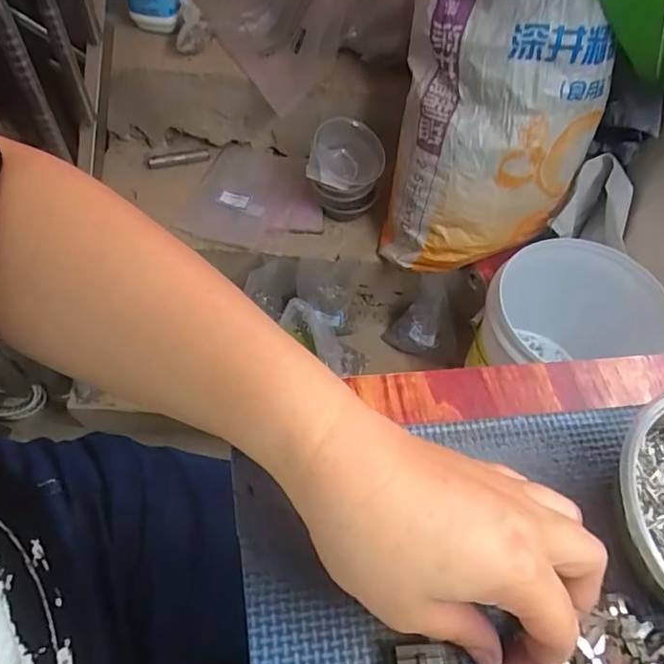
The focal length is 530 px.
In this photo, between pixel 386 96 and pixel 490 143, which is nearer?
pixel 490 143

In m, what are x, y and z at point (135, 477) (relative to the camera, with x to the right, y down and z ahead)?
(-0.152, 0.112, 0.410)

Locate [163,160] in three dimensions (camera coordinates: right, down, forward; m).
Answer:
(-0.348, -0.356, 1.085)

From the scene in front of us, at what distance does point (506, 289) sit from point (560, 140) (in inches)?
9.84

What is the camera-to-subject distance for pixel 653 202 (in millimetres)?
920

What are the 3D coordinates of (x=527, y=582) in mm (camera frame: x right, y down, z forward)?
(66, 85, 183)

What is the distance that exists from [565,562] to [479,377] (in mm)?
114

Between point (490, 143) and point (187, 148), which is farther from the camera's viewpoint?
point (187, 148)

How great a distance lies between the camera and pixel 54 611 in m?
0.277

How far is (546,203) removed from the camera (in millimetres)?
840

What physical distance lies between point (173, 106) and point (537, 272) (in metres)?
0.756

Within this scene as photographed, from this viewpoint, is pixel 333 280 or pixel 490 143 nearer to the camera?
pixel 490 143

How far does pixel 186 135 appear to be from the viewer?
107.8 centimetres

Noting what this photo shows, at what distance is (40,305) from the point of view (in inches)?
9.53

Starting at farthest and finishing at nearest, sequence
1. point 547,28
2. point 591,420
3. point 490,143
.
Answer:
point 490,143, point 547,28, point 591,420

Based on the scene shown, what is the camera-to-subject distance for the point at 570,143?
78.6cm

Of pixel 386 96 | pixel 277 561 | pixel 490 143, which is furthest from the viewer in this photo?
pixel 386 96

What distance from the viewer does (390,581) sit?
0.604ft

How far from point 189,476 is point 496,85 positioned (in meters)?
0.655

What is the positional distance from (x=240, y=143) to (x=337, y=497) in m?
1.040

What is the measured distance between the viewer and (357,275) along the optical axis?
3.324 ft

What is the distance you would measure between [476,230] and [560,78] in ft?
0.787

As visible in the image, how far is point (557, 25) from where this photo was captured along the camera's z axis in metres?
0.684
